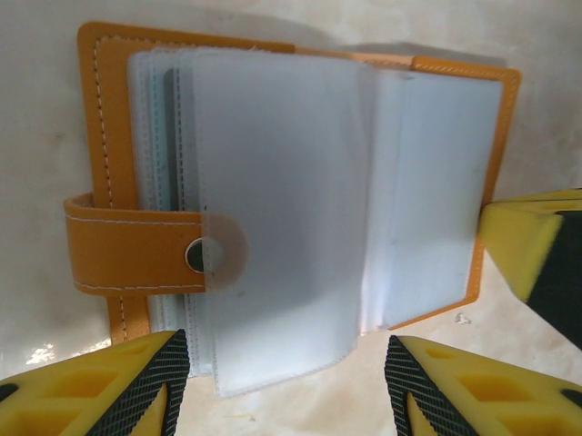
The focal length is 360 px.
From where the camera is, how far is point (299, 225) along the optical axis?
0.346ft

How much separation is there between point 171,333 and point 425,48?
129 mm

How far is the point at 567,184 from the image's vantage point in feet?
0.613

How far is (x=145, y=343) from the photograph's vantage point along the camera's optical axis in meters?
0.082

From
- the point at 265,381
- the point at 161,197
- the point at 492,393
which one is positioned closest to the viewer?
the point at 492,393

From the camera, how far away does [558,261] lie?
0.119m

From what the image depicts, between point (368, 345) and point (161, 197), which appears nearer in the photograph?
point (161, 197)

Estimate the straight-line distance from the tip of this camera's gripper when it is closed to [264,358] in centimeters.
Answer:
2.2

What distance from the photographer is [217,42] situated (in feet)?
0.323

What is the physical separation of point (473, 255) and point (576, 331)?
47 millimetres

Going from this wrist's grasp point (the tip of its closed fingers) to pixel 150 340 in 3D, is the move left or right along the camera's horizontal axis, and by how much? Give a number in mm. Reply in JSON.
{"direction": "left", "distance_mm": 33}

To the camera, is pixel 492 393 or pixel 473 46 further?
pixel 473 46

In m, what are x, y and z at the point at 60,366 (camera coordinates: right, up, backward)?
(-0.045, -0.029, -0.071)

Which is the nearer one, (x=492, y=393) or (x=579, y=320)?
(x=492, y=393)

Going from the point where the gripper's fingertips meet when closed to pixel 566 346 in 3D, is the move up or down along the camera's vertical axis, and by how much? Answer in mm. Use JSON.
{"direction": "down", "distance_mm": 45}

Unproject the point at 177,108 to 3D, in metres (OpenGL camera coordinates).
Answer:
(-0.027, 0.028, -0.089)

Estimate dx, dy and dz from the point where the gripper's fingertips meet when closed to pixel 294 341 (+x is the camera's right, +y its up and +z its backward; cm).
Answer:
(0.2, -0.5, -2.2)

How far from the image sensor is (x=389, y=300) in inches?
5.42

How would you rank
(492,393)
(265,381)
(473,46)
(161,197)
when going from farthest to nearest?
(473,46) → (265,381) → (161,197) → (492,393)

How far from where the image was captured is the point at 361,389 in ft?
0.508

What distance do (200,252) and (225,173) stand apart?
0.021 meters

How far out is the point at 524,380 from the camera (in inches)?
2.65

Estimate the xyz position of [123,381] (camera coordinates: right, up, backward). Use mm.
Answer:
(-30, -30, -66)

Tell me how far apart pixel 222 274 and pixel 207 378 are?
0.159 feet

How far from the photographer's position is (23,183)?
90mm

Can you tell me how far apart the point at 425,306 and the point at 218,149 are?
109 mm

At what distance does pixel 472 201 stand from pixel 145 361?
0.134m
